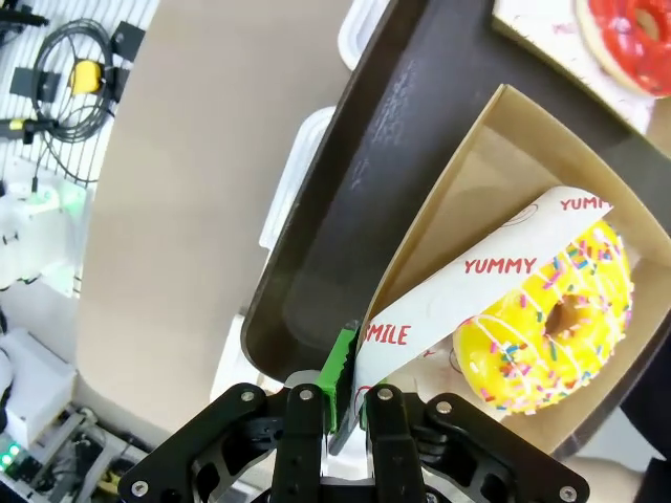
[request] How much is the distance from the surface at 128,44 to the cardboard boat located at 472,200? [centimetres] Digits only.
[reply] 64.1
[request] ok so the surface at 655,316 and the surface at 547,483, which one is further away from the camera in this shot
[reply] surface at 655,316
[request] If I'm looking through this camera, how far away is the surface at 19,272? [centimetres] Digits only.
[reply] 49.6
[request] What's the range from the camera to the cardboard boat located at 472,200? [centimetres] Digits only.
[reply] 14.6
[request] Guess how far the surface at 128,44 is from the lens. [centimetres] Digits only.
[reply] 50.6
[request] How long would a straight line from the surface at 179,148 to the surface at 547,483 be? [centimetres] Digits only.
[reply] 47.3
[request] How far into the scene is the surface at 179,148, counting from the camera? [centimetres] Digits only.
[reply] 42.9
